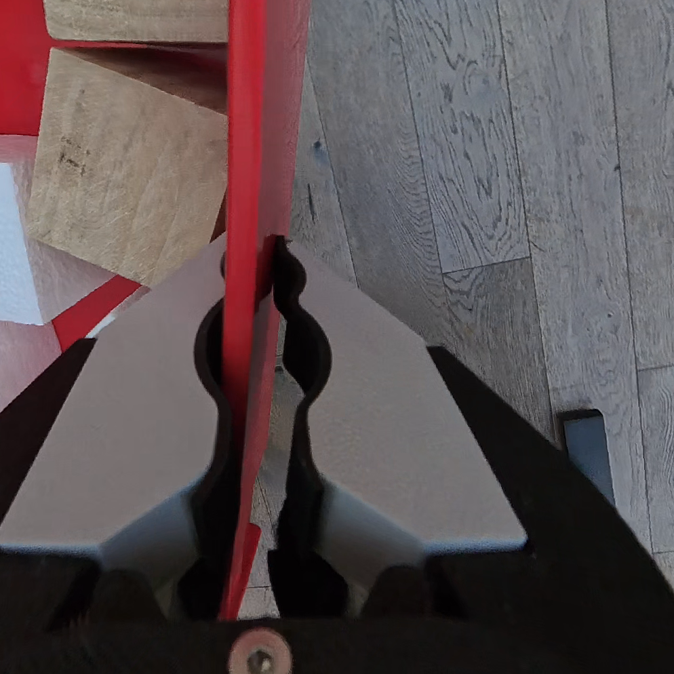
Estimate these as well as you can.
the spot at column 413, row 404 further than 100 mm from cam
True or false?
False.
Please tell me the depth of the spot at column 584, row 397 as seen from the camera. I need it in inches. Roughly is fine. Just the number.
48
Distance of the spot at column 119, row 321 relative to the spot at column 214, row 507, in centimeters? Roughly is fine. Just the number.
4
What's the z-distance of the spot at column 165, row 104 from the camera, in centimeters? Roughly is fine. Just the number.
12
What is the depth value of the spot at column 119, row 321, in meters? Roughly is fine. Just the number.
0.10
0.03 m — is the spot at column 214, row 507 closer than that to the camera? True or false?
False.
